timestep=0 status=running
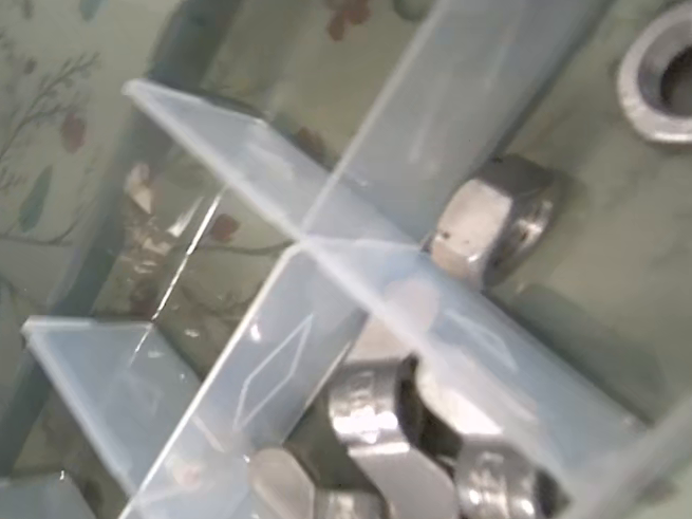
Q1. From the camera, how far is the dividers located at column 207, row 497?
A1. 178 millimeters

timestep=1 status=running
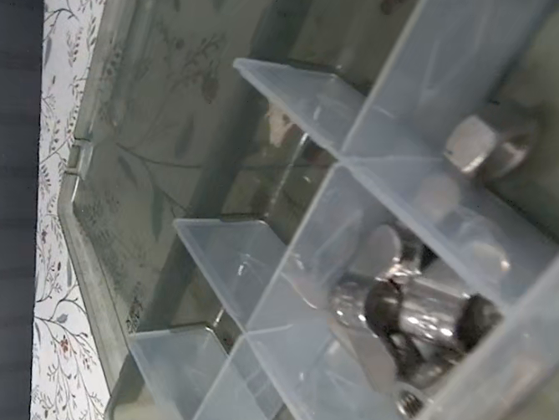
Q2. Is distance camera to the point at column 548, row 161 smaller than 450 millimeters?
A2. yes

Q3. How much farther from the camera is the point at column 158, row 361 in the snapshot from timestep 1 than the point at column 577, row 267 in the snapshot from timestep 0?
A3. 96 millimeters

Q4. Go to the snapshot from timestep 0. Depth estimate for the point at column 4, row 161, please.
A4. 293 millimeters

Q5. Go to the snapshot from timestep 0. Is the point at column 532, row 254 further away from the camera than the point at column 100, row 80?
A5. no

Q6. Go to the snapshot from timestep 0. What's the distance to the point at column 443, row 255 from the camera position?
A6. 170 millimeters

